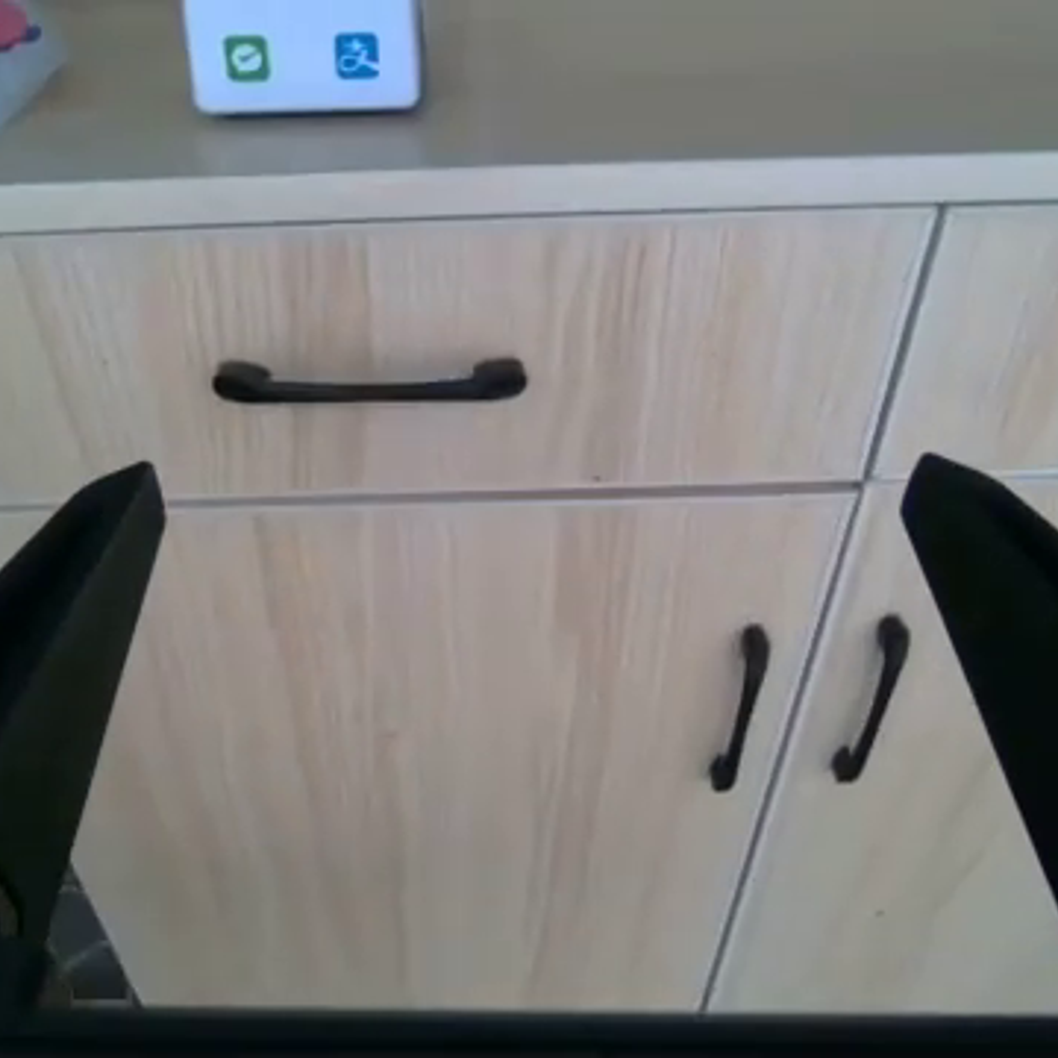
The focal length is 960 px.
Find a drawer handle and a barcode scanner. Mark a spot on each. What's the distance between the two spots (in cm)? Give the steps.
Drawer handle: pixel (368, 392), depth ≈ 40.0 cm
Barcode scanner: pixel (304, 60), depth ≈ 38.8 cm
Difference in the image plane ≈ 13.6 cm
Depth difference = 40.0 − 38.8 = 1.2 cm
Total distance = √(difference in the image plane² + depth difference²) = √(13.6² + 1.2²) = 13.7 cm
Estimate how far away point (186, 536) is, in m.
0.47
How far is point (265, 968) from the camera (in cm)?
76.3
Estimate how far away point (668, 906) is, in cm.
72.3
